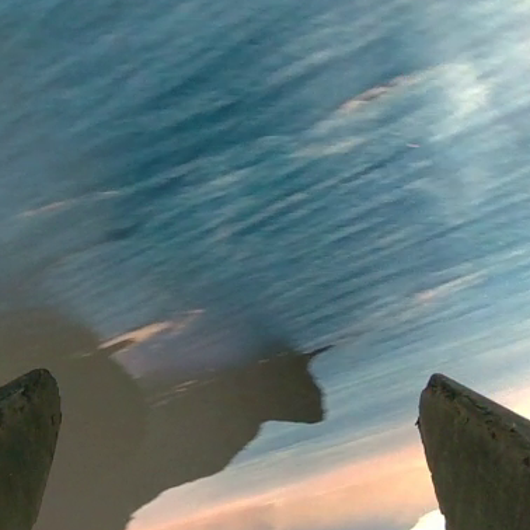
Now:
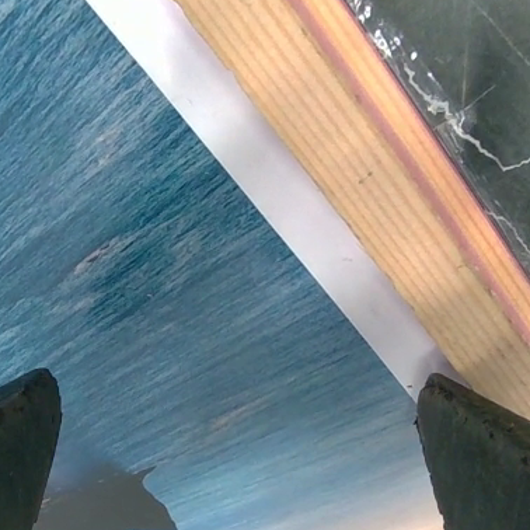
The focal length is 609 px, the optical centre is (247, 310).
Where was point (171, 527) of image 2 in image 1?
[318, 417]
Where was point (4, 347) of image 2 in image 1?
[220, 193]
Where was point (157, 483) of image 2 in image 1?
[327, 364]
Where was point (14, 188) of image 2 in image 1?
[315, 2]
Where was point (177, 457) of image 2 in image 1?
[361, 335]
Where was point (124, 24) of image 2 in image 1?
out of view
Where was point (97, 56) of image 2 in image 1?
out of view
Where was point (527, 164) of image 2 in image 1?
out of view
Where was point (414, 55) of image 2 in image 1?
out of view
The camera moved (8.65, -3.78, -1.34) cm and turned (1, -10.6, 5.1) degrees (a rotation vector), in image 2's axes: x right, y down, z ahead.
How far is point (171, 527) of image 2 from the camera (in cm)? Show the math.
In image 1: (318, 417)
Lens distortion: small
Without the rotation = (318, 417) rotated by (-1, 10.6, -5.1) degrees = (447, 420)
Parallax in x = 447 - 171 = 276 px
Pixels from centre = 447 - 247 = 200 px
Depth = (focal length · move right - pixels from centre · move ahead) / parallax = (609 · 8.65 - 200 · (-1.34)) / 276 = (5267.85 - (-268)) / 276 = 5535.85 / 276 = 20.1 cm
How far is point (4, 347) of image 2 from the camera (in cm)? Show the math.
In image 1: (220, 193)
Lens distortion: small
Without the rotation = (220, 193) rotated by (-1, 10.6, -5.1) degrees = (323, 201)
Parallax in x = 323 - 4 = 319 px
Pixels from centre = 323 - 247 = 76 px
Depth = (focal length · move right - pixels from centre · move ahead) / parallax = (609 · 8.65 - 76 · (-1.34)) / 319 = (5267.85 - (-101.84)) / 319 = 5369.69 / 319 = 16.8 cm
